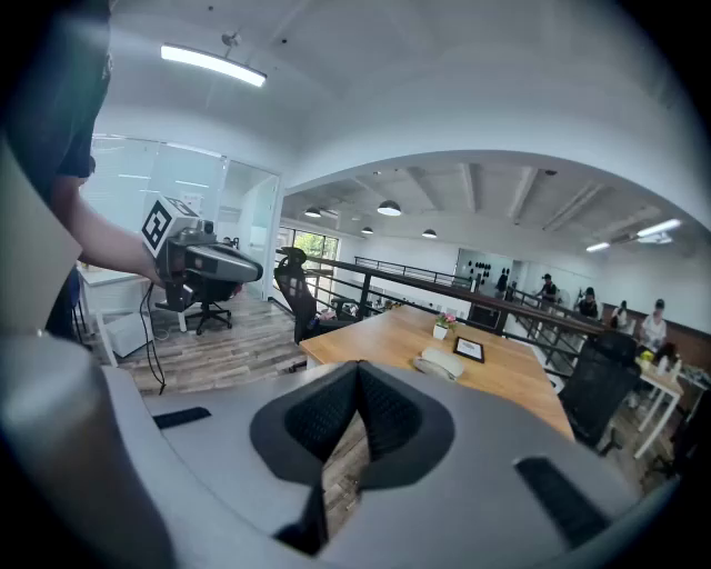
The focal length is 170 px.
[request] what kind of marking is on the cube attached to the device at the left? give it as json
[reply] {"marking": "black and white square fiducial-style pattern"}
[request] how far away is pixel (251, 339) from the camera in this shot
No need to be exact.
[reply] Approx. 1.7 m
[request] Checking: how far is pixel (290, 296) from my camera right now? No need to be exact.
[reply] Approx. 1.2 m
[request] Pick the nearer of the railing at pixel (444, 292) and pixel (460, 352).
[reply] Pixel (460, 352)
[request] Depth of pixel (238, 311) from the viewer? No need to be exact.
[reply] Approx. 2.3 m
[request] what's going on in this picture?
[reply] a fisheye view from a gripper shows a bright upstairs office with a wooden desk, black chairs, someone's arm by a second gripper-like device on the left, and several people in the background on the right.
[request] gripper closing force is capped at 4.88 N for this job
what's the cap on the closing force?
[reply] 4.88 N
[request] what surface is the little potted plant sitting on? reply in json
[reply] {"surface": "wooden desk top"}
